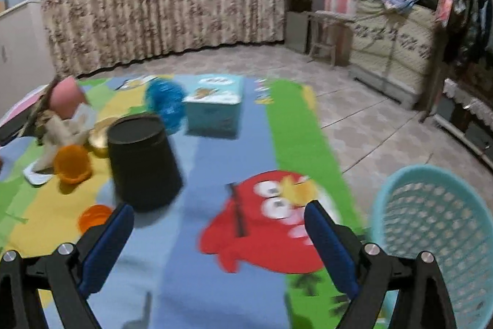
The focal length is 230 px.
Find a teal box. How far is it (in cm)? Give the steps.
Location: (213, 98)
Edges: (184, 102), (240, 107)
Size in pixels = sqrt((240 - 184)^2 + (107 - 102)^2) = 56 px
Real size ≈ 7.3 cm
Distance = focal length * real size / size in pixels = 230 * 7.3 / 56 = 30.0 cm
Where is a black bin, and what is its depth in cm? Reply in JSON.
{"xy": [144, 168], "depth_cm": 18.3}
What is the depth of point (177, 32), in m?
2.252
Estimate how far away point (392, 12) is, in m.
1.175
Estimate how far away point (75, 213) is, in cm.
19.4
